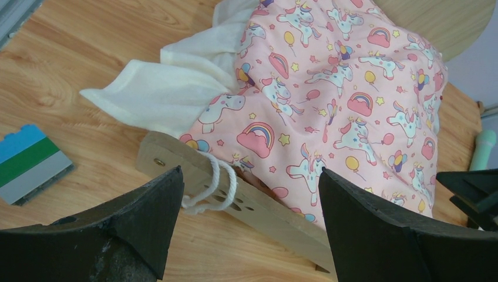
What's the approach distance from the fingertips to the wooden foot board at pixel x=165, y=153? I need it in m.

0.055 metres

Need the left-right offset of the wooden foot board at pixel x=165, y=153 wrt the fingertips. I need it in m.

Left by 0.078 metres

